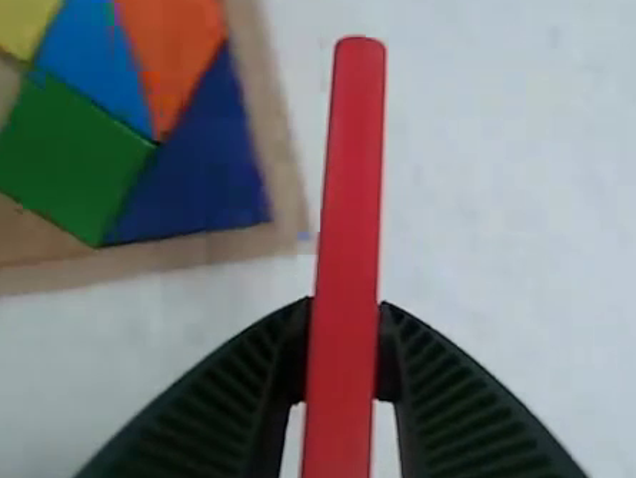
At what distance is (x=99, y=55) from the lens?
0.559 ft

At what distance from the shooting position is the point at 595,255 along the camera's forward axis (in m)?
0.184

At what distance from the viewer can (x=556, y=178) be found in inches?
7.01

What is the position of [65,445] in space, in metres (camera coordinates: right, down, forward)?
(-0.081, 0.067, 0.218)

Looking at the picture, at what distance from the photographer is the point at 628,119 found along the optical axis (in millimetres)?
172

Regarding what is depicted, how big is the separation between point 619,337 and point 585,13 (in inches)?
3.78

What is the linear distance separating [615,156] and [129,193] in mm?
135

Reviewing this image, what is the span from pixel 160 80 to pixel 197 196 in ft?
0.103

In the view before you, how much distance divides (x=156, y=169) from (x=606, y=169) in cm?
12.5

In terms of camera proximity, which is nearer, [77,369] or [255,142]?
[255,142]

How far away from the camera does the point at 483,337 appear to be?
0.195 m

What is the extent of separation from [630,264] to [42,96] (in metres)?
0.170

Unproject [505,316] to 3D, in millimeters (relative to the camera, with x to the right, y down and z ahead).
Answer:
(57, 24, 191)

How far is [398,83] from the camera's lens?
174 millimetres

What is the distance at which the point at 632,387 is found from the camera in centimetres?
19.6

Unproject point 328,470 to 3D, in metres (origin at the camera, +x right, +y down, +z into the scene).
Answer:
(0.002, 0.037, 0.105)

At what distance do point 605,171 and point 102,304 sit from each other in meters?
0.153

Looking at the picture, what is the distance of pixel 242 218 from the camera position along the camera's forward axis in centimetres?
18.1

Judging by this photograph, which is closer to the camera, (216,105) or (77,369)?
(216,105)

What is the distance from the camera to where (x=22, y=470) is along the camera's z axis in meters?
0.222
